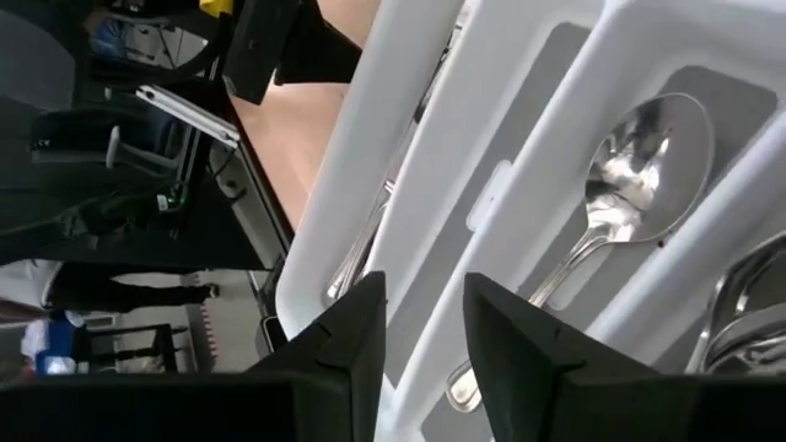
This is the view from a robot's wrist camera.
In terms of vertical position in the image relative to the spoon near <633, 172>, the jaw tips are further down.
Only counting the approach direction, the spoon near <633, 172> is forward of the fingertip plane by 4.3 cm.
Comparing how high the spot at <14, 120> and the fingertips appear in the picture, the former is higher.
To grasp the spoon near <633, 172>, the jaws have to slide right.
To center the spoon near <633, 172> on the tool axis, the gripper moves 7.6 cm right and 2.2 cm up.
